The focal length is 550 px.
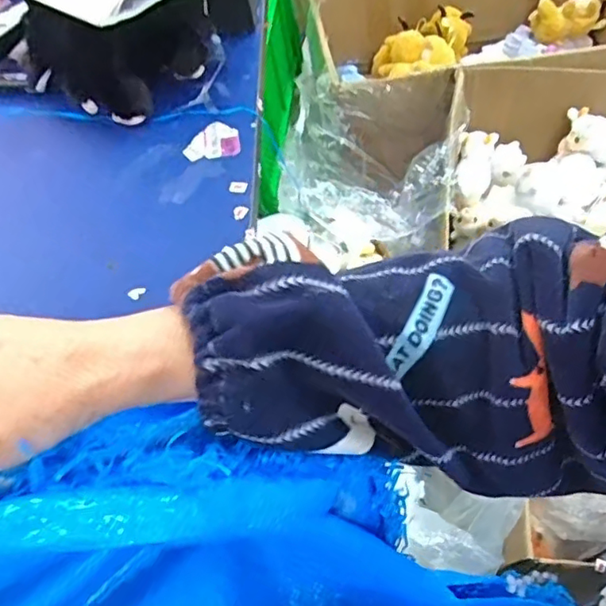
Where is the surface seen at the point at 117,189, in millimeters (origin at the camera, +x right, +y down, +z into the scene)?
(-129, -79, 445)

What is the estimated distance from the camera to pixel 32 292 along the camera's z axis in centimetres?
40.0

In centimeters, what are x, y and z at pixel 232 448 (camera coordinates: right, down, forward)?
(-2.8, 6.2, 23.4)

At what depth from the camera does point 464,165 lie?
0.969m

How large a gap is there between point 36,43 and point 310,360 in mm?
422

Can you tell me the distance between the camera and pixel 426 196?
0.748 meters

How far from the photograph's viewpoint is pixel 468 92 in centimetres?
98.2

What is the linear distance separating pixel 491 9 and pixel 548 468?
135.4 centimetres

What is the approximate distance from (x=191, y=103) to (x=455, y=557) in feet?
1.468

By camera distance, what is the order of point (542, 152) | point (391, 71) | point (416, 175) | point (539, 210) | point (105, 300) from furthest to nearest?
1. point (391, 71)
2. point (542, 152)
3. point (539, 210)
4. point (416, 175)
5. point (105, 300)

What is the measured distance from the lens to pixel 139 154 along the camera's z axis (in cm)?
47.1

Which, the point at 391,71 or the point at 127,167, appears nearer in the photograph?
the point at 127,167

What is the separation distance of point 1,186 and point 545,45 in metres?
1.229

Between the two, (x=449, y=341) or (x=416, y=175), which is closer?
(x=449, y=341)

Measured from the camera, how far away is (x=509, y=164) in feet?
3.168

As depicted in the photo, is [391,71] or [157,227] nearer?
[157,227]

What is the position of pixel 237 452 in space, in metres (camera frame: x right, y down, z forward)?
(-0.026, 0.064, 0.234)

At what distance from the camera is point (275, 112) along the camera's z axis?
4.059ft

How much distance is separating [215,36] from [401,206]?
0.327 m

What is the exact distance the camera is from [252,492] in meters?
0.230

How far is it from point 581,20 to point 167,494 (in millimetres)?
1446

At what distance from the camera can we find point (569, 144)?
0.910m

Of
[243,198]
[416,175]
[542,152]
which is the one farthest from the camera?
[542,152]
